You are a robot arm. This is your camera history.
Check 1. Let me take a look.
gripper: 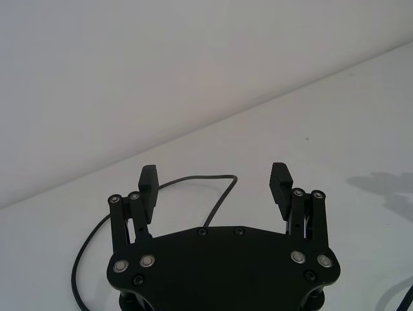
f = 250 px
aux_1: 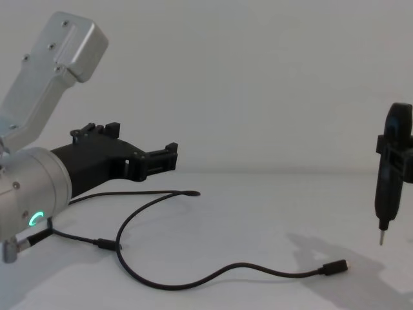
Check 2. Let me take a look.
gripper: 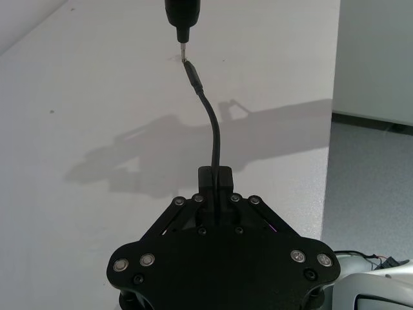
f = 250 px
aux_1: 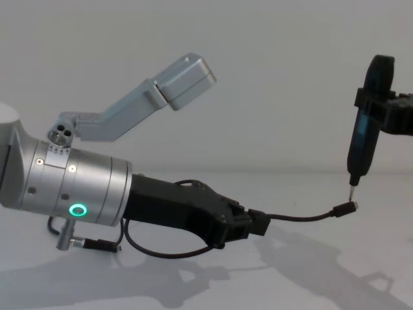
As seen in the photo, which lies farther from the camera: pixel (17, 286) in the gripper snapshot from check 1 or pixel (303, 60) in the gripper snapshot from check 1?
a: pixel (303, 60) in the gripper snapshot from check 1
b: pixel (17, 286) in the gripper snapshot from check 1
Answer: a: pixel (303, 60) in the gripper snapshot from check 1
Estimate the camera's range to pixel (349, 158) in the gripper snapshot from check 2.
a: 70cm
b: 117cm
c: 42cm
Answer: b: 117cm
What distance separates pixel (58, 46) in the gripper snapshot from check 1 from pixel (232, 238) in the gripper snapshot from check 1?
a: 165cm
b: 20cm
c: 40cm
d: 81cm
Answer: c: 40cm
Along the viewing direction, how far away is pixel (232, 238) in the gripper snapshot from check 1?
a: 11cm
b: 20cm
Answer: a: 11cm
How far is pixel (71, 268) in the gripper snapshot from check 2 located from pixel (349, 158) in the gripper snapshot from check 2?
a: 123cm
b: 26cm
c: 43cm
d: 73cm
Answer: a: 123cm
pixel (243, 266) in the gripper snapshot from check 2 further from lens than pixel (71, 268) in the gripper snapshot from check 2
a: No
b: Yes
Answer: a: No
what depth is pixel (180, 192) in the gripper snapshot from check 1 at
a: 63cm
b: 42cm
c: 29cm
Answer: b: 42cm
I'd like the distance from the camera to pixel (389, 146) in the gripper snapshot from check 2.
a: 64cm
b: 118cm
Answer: b: 118cm
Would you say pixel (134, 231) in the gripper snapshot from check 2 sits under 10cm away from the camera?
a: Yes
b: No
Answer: b: No
